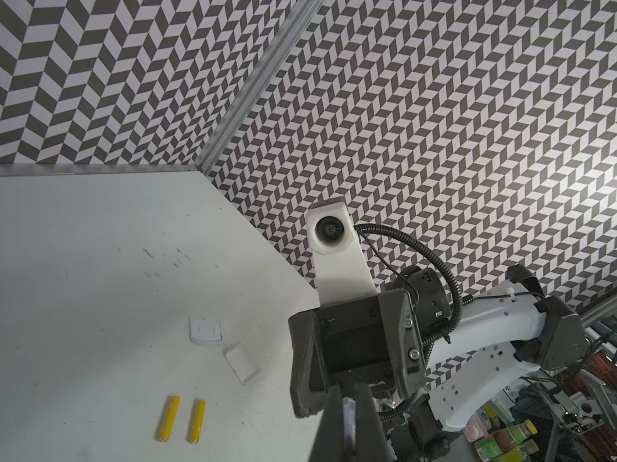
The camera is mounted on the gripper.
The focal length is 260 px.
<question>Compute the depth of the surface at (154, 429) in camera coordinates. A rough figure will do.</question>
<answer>Its depth is about 0.29 metres.</answer>
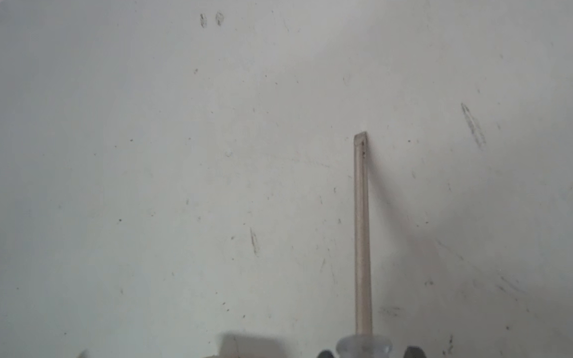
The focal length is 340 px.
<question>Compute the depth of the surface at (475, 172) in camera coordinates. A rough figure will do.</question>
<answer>Its depth is about 0.10 metres.</answer>
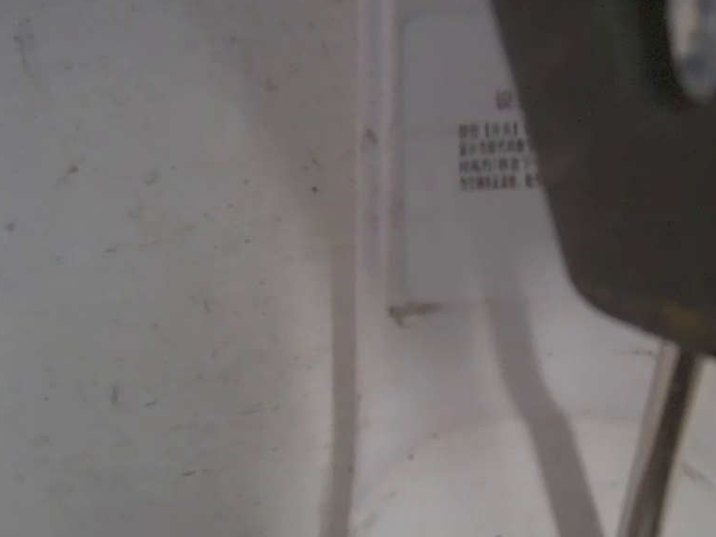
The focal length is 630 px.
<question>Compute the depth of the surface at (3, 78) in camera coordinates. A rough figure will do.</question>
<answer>Its depth is about 0.13 metres.</answer>
